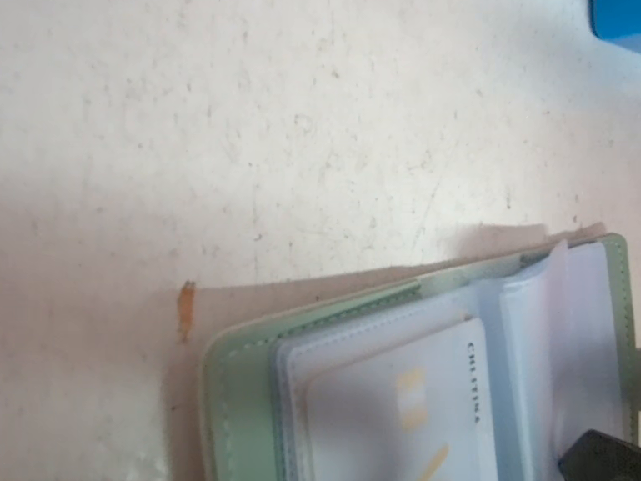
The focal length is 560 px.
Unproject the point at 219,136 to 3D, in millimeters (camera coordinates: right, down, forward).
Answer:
(-17, -17, 100)

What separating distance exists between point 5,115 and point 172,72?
0.03 meters

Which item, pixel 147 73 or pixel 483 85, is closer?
pixel 147 73

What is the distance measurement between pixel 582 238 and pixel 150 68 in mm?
143

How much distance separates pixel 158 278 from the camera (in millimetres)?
94

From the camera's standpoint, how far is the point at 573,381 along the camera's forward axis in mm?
157

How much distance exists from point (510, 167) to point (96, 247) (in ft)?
0.36

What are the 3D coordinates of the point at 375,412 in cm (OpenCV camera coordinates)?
(1.1, 3.2, 11.1)

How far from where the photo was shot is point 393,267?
0.13m

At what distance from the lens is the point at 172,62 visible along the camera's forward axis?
95 mm

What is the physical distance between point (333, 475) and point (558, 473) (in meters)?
0.09

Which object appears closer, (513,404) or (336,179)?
(336,179)

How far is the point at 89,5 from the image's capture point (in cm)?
8.7

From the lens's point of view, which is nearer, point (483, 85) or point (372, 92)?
point (372, 92)

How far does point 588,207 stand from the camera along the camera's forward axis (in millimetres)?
181

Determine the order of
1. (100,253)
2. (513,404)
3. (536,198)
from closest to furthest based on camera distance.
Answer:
(100,253)
(513,404)
(536,198)

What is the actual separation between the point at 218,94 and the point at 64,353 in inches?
1.84

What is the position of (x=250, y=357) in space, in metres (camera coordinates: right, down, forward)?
(-0.011, 0.018, 0.094)

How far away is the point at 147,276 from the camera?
0.305ft

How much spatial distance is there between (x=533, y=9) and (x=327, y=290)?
10.7 cm

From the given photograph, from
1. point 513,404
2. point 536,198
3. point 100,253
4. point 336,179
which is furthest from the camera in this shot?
point 536,198

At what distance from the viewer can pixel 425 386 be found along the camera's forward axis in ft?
0.39

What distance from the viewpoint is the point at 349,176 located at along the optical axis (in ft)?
0.39
